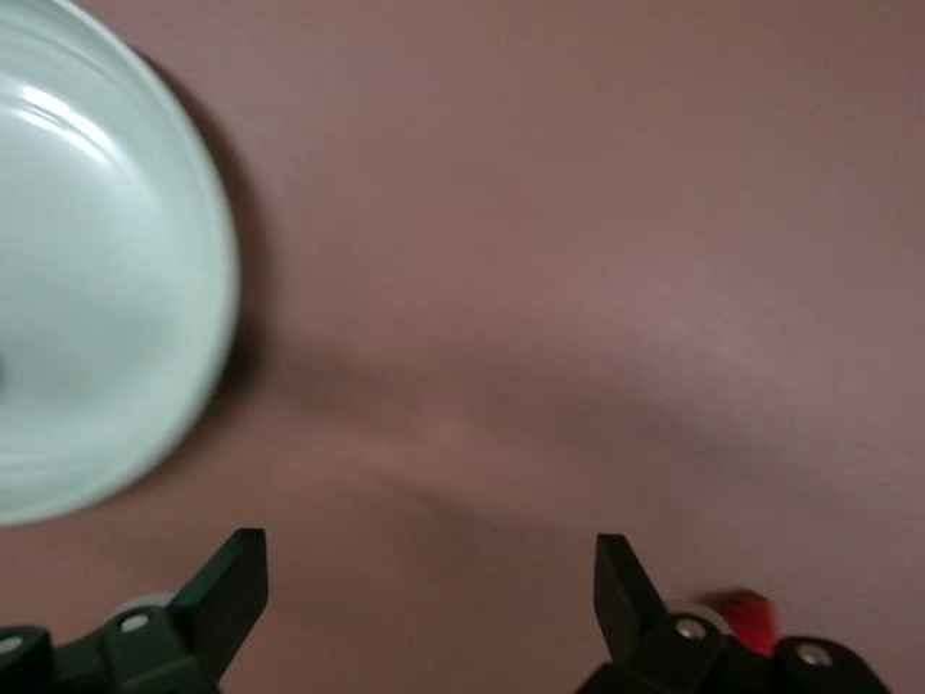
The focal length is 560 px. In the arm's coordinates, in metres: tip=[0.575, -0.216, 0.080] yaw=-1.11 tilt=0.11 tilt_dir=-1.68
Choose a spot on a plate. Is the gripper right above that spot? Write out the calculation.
Plate: at (120, 260)
Going straight down, the gripper lands at: (425, 465)
Gap right in the image ~ -0.117 m
Gap up in the image ~ 0.093 m
Image right, in the arm's axes = (cos(yaw), sin(yaw)) = (cos(-1.11), sin(-1.11)) = (0.445, -0.896)
Image up, in the arm's axes = (-sin(yaw), cos(yaw)) = (0.896, 0.445)
Move = gap right * image right + gap up * image up = -0.117 * (0.445, -0.896) + 0.093 * (0.896, 0.445) = (0.031, 0.146) m
Goal = tip + move = (0.575, -0.216) + (0.031, 0.146) = (0.606, -0.070) m
Length of the move = sqrt(0.031**2 + 0.146**2) = 0.149 m
Lined up (within 0.02 m)? 0.149 >= 0.02, so no
